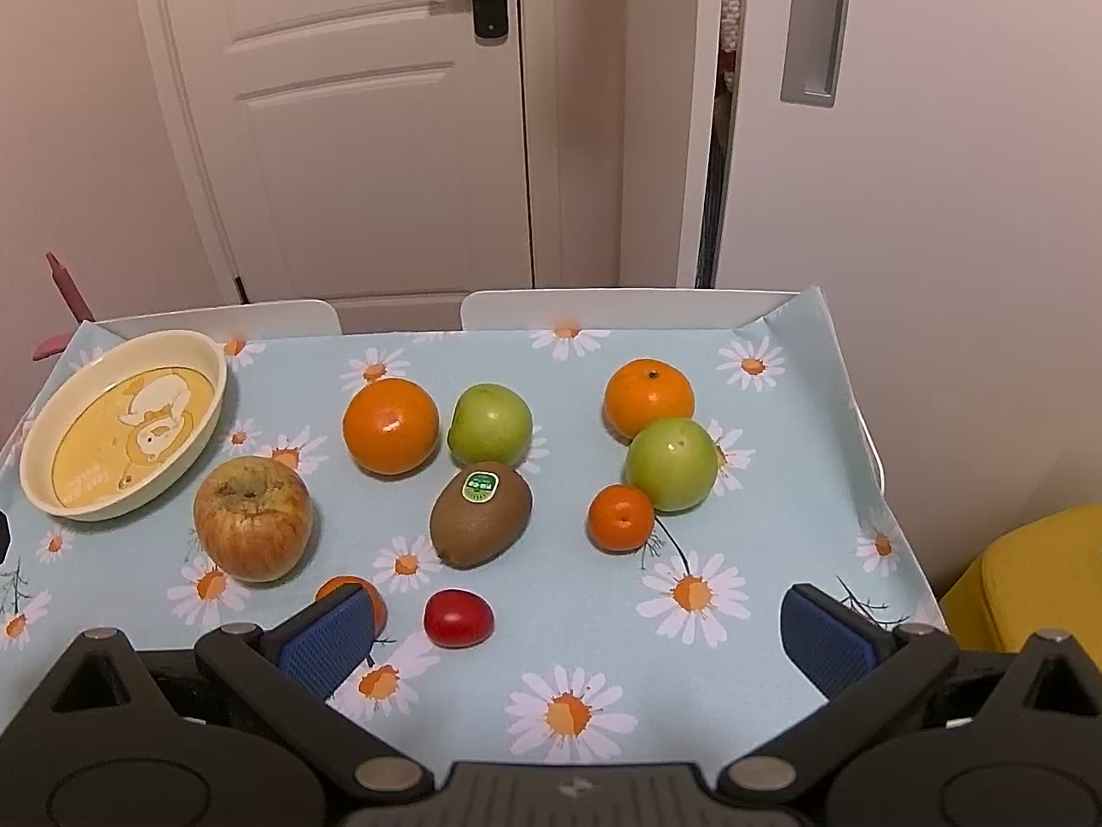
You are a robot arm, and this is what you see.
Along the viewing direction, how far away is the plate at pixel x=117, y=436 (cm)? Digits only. 42.2
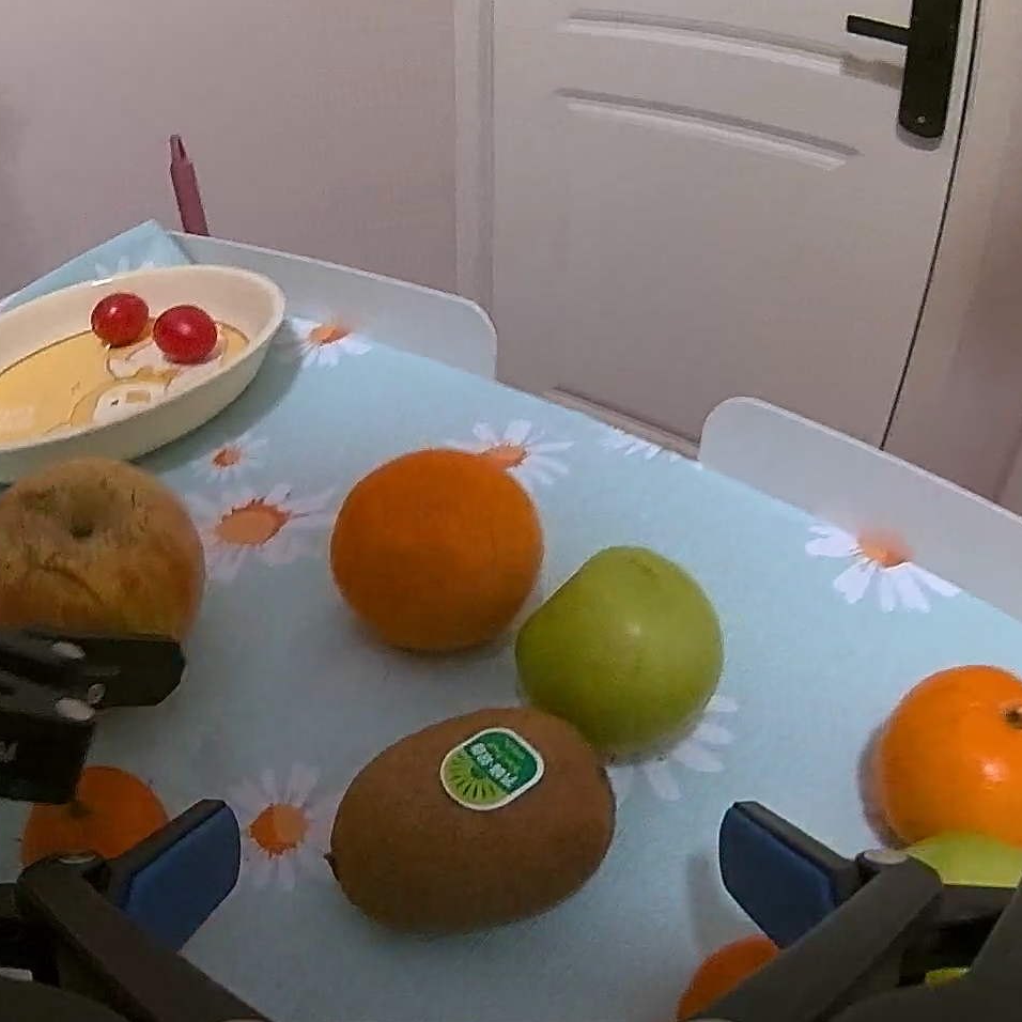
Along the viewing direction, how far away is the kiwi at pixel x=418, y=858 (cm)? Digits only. 16.0
